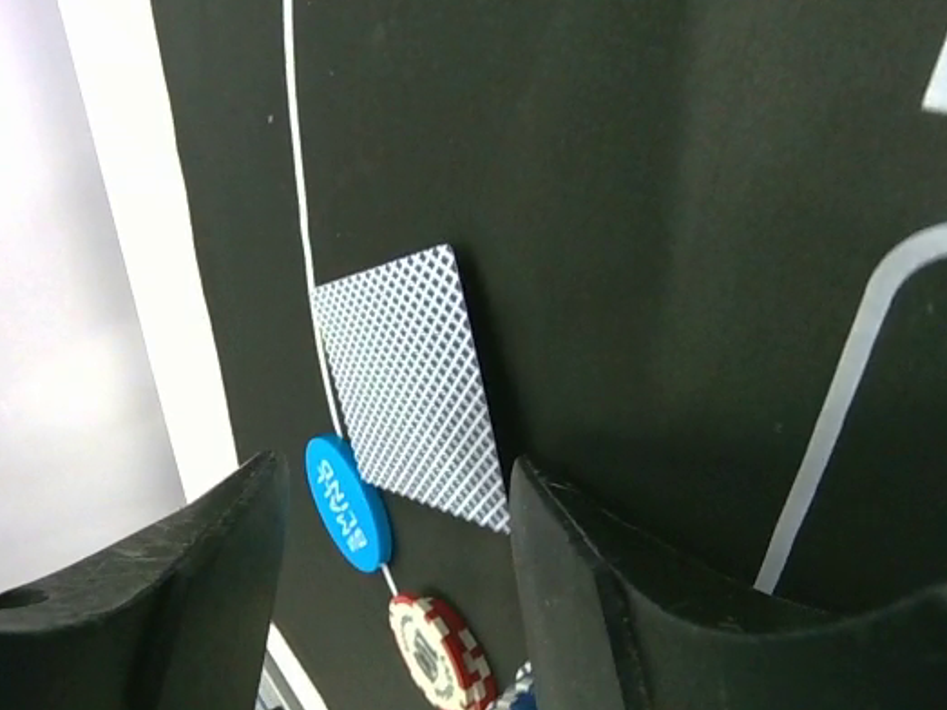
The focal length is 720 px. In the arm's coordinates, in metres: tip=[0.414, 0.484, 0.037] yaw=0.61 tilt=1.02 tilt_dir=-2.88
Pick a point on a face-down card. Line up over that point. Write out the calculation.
Face-down card: pixel (417, 383)
Spot straight below the gripper: (487, 432)
Offset right in the picture: about -0.028 m
Offset up in the picture: about -0.003 m
Picture right, in the arm's axes = (cos(yaw), sin(yaw)) = (cos(0.61), sin(0.61)) = (0.820, 0.573)
Picture up, in the arm's axes = (-sin(yaw), cos(yaw)) = (-0.573, 0.820)
Move = offset right * picture right + offset up * picture up = -0.028 * (0.820, 0.573) + (-0.003) * (-0.573, 0.820) = (-0.021, -0.019) m
Goal = tip + move = (0.414, 0.484) + (-0.021, -0.019) = (0.393, 0.465) m
Length of the move = sqrt((-0.021)^2 + (-0.019)^2) = 0.028 m
Lined up to begin with (within 0.02 m)? 0.028 >= 0.02, so no
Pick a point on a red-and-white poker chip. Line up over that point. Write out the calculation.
Red-and-white poker chip: pixel (449, 656)
Spot straight below the gripper: (487, 432)
Offset right in the picture: about -0.001 m
Offset up in the picture: about -0.078 m
Picture right, in the arm's axes = (cos(yaw), sin(yaw)) = (cos(0.61), sin(0.61)) = (0.820, 0.573)
Picture up, in the arm's axes = (-sin(yaw), cos(yaw)) = (-0.573, 0.820)
Move = offset right * picture right + offset up * picture up = -0.001 * (0.820, 0.573) + (-0.078) * (-0.573, 0.820) = (0.044, -0.065) m
Goal = tip + move = (0.414, 0.484) + (0.044, -0.065) = (0.458, 0.419) m
Length of the move = sqrt(0.044^2 + (-0.065)^2) = 0.078 m
Lined up to begin with (within 0.02 m)? 0.078 >= 0.02, so no
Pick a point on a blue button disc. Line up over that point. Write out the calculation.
Blue button disc: pixel (343, 504)
Spot straight below the gripper: (487, 432)
Offset right in the picture: about -0.067 m
Offset up in the picture: about -0.073 m
Picture right, in the arm's axes = (cos(yaw), sin(yaw)) = (cos(0.61), sin(0.61)) = (0.820, 0.573)
Picture up, in the arm's axes = (-sin(yaw), cos(yaw)) = (-0.573, 0.820)
Move = offset right * picture right + offset up * picture up = -0.067 * (0.820, 0.573) + (-0.073) * (-0.573, 0.820) = (-0.013, -0.098) m
Goal = tip + move = (0.414, 0.484) + (-0.013, -0.098) = (0.401, 0.386) m
Length of the move = sqrt((-0.013)^2 + (-0.098)^2) = 0.099 m
Lined up to begin with (within 0.02 m)? 0.099 >= 0.02, so no
